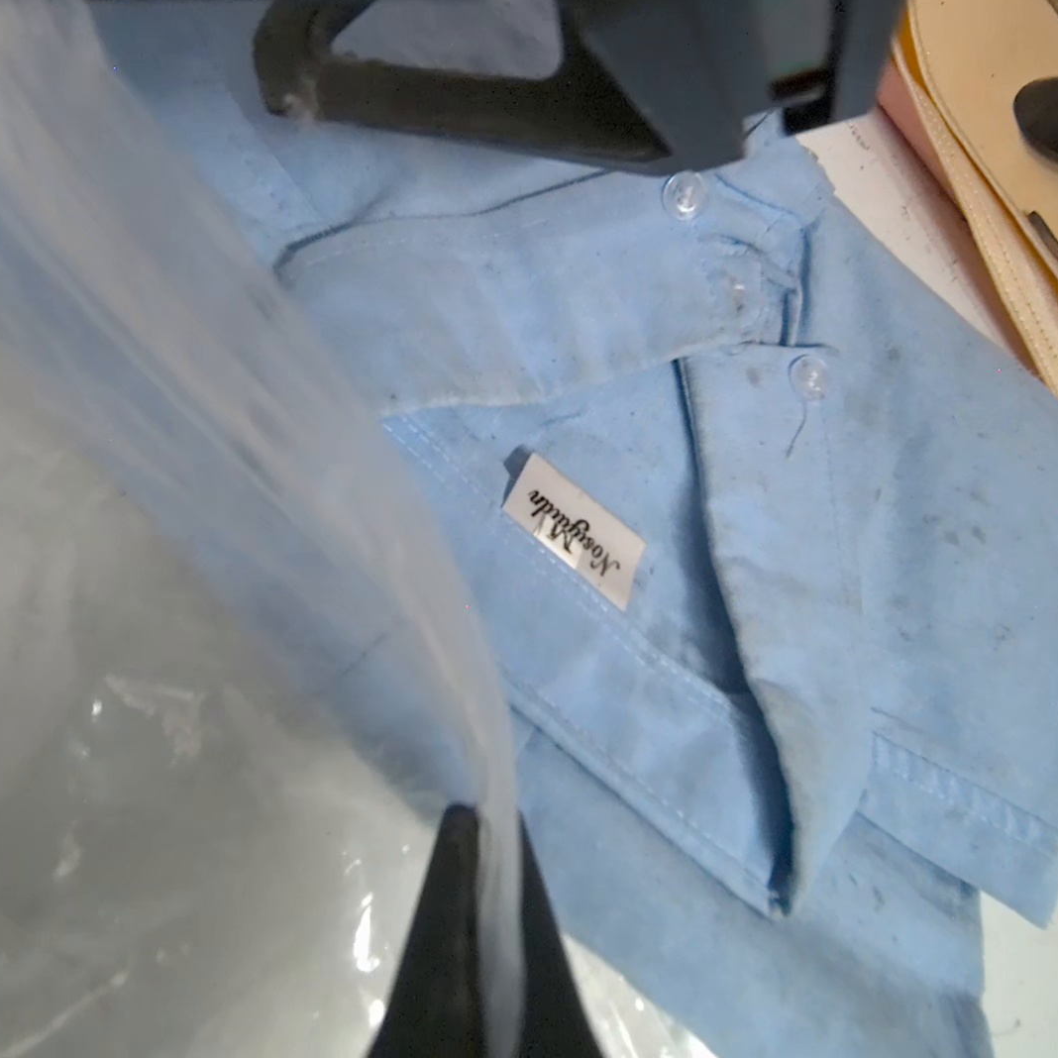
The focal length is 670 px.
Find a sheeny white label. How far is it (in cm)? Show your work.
Location: (571, 529)
Edge pixels: (511, 475), (634, 577)
Span in pixels = sqrt((634 - 511)**2 + (577 - 475)**2) = 160 px
Real span ~ 3.5 cm
Distance = focal length * real span / span in pixels = 670 * 3.5 / 160 = 14.7 cm
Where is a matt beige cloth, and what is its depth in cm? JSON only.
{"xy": [991, 55], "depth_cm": 27.3}
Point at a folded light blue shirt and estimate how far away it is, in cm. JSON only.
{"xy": [865, 538], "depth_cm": 16.4}
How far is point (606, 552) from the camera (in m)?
0.15
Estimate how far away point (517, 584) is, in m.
0.14
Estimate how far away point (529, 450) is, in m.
0.15
